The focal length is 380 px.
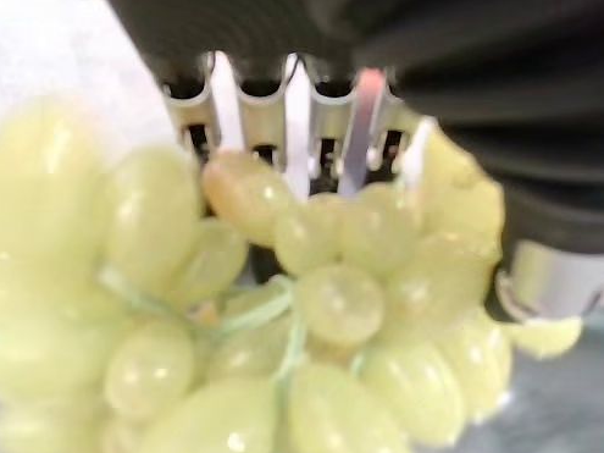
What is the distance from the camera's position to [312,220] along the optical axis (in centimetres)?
9.8

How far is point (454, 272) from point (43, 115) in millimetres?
107

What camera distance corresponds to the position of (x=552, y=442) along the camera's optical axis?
0.169 m

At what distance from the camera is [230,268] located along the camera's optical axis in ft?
0.335

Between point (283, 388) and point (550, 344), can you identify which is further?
point (550, 344)

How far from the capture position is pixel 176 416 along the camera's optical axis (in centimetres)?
8.2

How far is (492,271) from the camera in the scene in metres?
0.099

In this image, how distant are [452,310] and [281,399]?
48 millimetres

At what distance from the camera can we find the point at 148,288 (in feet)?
0.316

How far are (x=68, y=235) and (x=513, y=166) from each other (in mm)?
91

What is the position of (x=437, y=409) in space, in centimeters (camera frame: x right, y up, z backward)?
(3.4, -4.6, -9.3)

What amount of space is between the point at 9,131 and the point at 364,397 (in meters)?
0.104

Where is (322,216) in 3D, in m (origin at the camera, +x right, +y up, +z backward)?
(0.006, 0.002, -0.099)

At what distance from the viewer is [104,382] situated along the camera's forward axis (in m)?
0.092

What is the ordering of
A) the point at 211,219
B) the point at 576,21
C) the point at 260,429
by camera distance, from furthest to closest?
1. the point at 211,219
2. the point at 260,429
3. the point at 576,21

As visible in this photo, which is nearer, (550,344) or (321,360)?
(321,360)

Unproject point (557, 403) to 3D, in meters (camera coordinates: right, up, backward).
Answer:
(0.120, -0.084, -0.175)

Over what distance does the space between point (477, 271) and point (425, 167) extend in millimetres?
49

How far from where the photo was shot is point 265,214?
0.102 metres

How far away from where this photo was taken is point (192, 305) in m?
0.104

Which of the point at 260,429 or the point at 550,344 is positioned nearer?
the point at 260,429

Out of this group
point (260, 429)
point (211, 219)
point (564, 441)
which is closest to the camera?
point (260, 429)

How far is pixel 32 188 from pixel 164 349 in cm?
4.7
